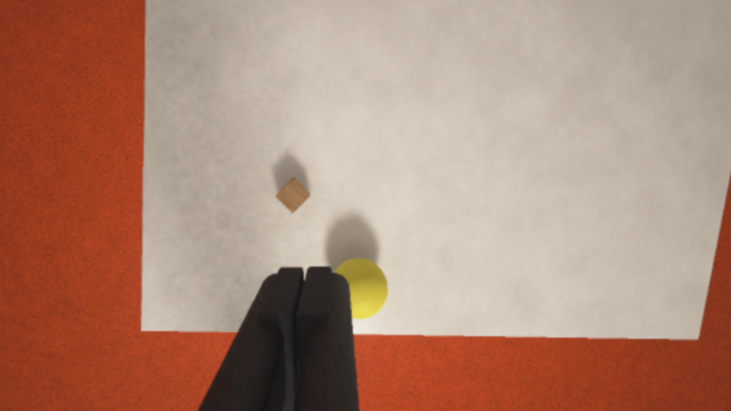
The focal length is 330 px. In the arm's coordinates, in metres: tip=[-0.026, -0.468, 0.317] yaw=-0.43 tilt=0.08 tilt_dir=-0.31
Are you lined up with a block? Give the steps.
Block: at (293, 194)
Going straight down, the gripper lands at: (309, 181)
Error right in the picture ≈ -0.018 m
Error up in the picture ≈ -0.011 m
Picture right, in the arm's axes = (cos(yaw), sin(yaw)) = (cos(-0.43), sin(-0.43)) = (0.909, -0.417)
Picture up, in the arm's axes = (-sin(yaw), cos(yaw)) = (0.417, 0.909)
Move = error right * picture right + error up * picture up = -0.018 * (0.909, -0.417) + (-0.011) * (0.417, 0.909) = (-0.021, -0.002) m
Target = tip + move = (-0.026, -0.468) + (-0.021, -0.002) = (-0.047, -0.470) m
Distance to move = sqrt((-0.021)^2 + (-0.002)^2) = 0.021 m
Lined up (within 0.02 m)? 0.021 >= 0.02, so no
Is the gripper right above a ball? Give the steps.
Ball: at (364, 286)
Going straight down, the gripper lands at: (309, 181)
Error right in the picture ≈ 0.057 m
Error up in the picture ≈ -0.106 m
Picture right, in the arm's axes = (cos(yaw), sin(yaw)) = (cos(-0.43), sin(-0.43)) = (0.909, -0.417)
Picture up, in the arm's axes = (-sin(yaw), cos(yaw)) = (0.417, 0.909)
Move = error right * picture right + error up * picture up = 0.057 * (0.909, -0.417) + (-0.106) * (0.417, 0.909) = (0.008, -0.120) m
Target = tip + move = (-0.026, -0.468) + (0.008, -0.120) = (-0.018, -0.588) m
Distance to move = sqrt(0.008^2 + (-0.120)^2) = 0.120 m
Lined up (within 0.02 m)? 0.120 >= 0.02, so no
